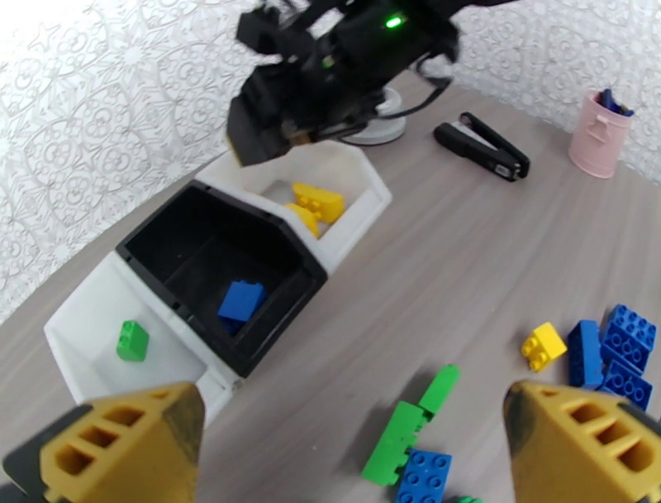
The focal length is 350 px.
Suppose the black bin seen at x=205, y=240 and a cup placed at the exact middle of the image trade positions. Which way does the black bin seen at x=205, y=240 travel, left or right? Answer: right
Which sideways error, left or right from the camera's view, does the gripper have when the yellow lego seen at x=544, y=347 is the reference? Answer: left
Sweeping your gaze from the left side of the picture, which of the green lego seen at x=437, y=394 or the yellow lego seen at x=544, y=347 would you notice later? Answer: the yellow lego
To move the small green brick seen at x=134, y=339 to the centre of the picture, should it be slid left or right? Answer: right
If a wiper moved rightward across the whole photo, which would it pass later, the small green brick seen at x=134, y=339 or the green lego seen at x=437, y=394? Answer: the green lego
